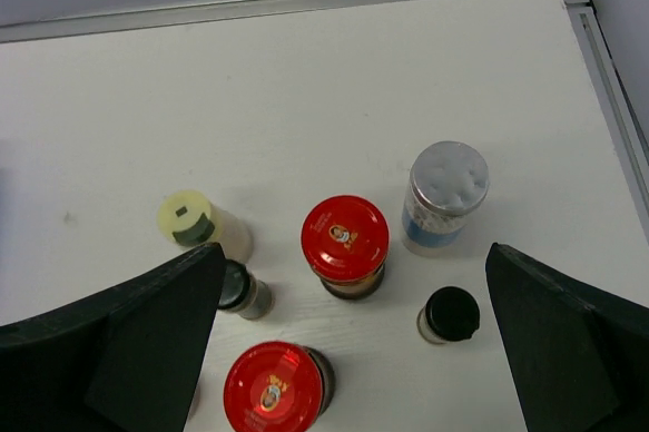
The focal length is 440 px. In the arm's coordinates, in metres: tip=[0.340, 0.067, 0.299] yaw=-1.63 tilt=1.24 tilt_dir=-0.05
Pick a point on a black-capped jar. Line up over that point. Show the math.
Black-capped jar: pixel (449, 317)
Going straight down, the gripper lands at: (368, 328)
Offset right in the picture: about 0.062 m
Offset up in the picture: about -0.001 m
Picture right, in the arm's axes = (cos(yaw), sin(yaw)) = (cos(-1.63), sin(-1.63)) = (-0.059, -0.998)
Picture up, in the arm's axes = (-sin(yaw), cos(yaw)) = (0.998, -0.059)
Move = offset right * picture right + offset up * picture up = 0.062 * (-0.059, -0.998) + (-0.001) * (0.998, -0.059) = (-0.005, -0.062) m
Goal = tip + move = (0.340, 0.067) + (-0.005, -0.062) = (0.335, 0.005) m
Length of the move = sqrt((-0.005)^2 + (-0.062)^2) = 0.062 m
Already lined up (within 0.02 m)? 0.062 >= 0.02, so no
